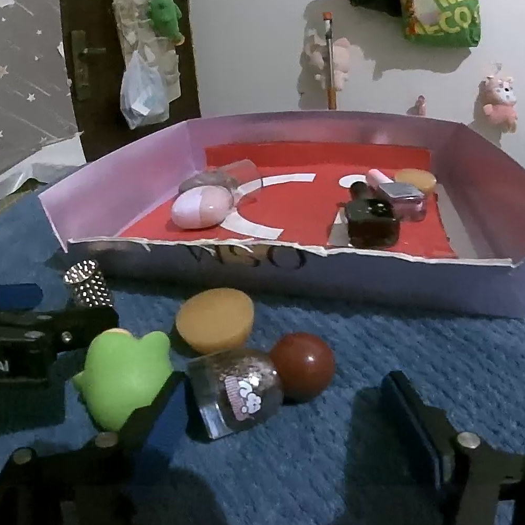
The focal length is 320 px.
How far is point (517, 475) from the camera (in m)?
0.055
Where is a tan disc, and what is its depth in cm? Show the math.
Position in the image: (217, 320)
Opposite edges: (176, 328), (253, 312)
Span in the image = sqrt((253 - 176)**2 + (328 - 312)**2) = 79 px
True span ~ 3.7 cm
Distance = focal length * true span / span in the image = 320 * 3.7 / 79 = 15.0 cm
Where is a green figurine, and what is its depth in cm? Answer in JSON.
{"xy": [127, 369], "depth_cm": 10.3}
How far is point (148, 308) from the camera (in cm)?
17.4
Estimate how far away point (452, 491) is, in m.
0.057
